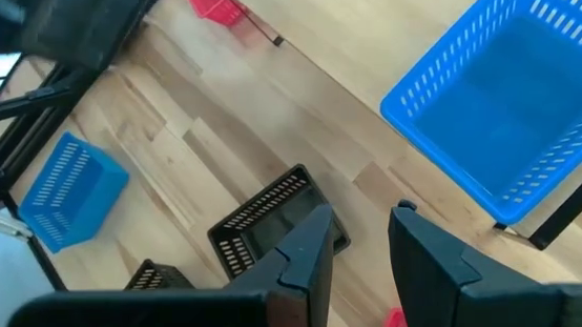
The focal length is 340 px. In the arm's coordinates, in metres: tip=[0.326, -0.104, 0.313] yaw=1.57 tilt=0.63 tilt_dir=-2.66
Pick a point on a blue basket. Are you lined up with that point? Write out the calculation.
Blue basket: at (523, 106)
Going straight down, the gripper lands at: (425, 223)
Offset right in the picture ≈ 0.087 m
Offset up in the picture ≈ 0.087 m
Picture right, in the arm's axes = (cos(yaw), sin(yaw)) = (cos(1.57), sin(1.57)) = (0.001, 1.000)
Picture up, in the arm's axes = (-sin(yaw), cos(yaw)) = (-1.000, 0.001)
Move = offset right * picture right + offset up * picture up = 0.087 * (0.001, 1.000) + 0.087 * (-1.000, 0.001) = (-0.087, 0.087) m
New position = tip + move = (0.326, -0.104) + (-0.087, 0.087) = (0.239, -0.017) m
Distance to move = sqrt((-0.087)^2 + 0.087^2) = 0.123 m
Lined up (within 0.02 m)? 0.123 >= 0.02, so no
